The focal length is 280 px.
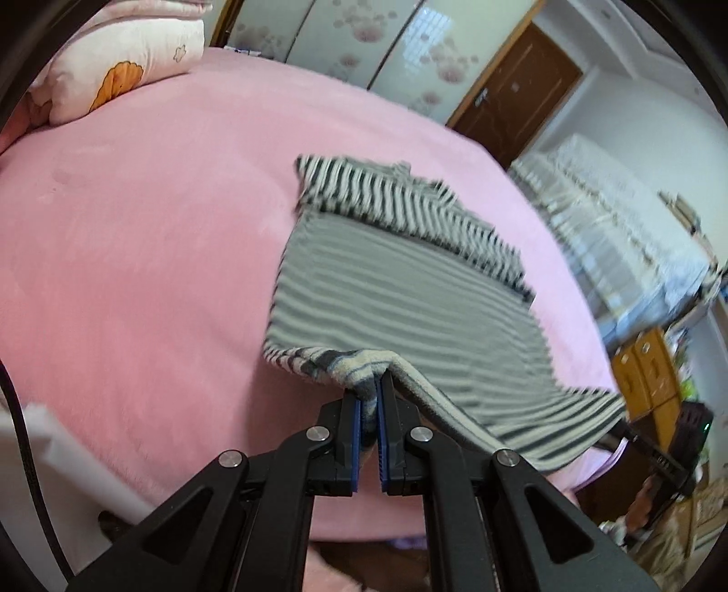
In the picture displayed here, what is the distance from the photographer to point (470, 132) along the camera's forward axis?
227.9 centimetres

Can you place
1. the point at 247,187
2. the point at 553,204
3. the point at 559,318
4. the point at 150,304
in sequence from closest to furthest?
1. the point at 150,304
2. the point at 247,187
3. the point at 559,318
4. the point at 553,204

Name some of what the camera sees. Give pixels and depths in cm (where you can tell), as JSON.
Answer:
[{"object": "wooden cabinet", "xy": [646, 369]}, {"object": "pink blanket", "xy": [137, 228], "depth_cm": 20.5}]

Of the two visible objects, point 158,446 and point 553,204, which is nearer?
point 158,446

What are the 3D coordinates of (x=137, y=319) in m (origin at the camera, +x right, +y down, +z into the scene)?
(-0.175, 0.008, 0.166)

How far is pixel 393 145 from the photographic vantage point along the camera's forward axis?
64.4cm

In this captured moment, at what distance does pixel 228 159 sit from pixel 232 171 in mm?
36

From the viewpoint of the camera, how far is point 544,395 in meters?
0.319

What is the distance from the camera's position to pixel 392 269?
1.060 feet

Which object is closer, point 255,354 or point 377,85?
point 255,354

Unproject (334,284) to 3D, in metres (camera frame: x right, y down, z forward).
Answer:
(-0.027, -0.024, 0.271)

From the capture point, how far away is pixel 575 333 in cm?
50.5

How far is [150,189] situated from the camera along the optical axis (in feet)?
0.770

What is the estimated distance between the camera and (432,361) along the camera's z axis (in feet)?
0.892

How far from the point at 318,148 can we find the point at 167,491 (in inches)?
21.03

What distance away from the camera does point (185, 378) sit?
0.545 ft

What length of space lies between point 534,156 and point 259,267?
218.9cm

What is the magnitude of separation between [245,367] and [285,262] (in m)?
0.112
